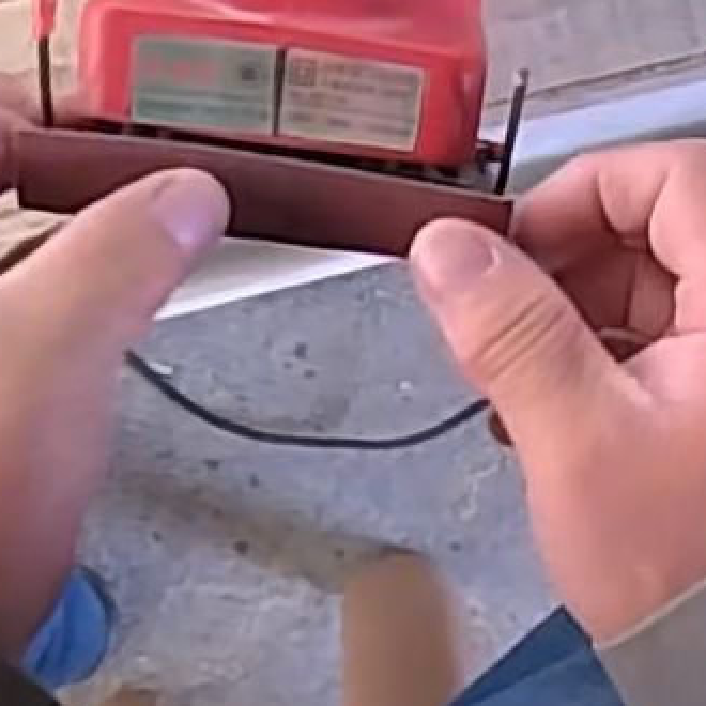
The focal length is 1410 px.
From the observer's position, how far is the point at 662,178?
30.3cm

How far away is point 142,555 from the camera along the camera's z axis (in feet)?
3.246

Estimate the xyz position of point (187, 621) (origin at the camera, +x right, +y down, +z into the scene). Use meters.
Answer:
(-0.111, 0.183, 0.989)

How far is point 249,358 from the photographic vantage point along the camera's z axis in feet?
3.195

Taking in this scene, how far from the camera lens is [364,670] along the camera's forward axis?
855 mm

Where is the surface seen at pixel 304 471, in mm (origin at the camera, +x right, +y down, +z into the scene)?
(-31, 81, 979)

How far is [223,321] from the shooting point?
97.1 centimetres

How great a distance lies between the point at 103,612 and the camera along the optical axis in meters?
0.948

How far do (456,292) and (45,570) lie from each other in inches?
4.22

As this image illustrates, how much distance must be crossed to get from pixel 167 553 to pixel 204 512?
37 millimetres

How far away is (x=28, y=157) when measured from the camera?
1.062ft

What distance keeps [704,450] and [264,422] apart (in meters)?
0.710

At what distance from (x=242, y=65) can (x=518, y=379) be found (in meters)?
0.095

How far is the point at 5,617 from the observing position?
0.313m

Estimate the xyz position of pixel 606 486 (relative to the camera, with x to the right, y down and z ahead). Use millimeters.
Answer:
(52, 27, 286)

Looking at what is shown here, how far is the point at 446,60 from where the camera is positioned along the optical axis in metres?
0.319
